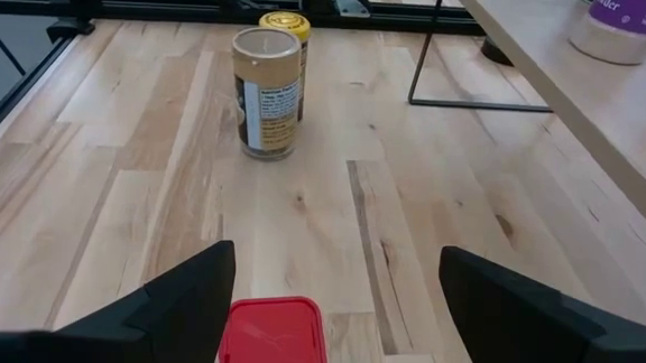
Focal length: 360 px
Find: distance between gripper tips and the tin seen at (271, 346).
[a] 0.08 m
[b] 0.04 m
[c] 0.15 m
[a]
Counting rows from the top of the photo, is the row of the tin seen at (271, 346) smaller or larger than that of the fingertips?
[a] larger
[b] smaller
[a]
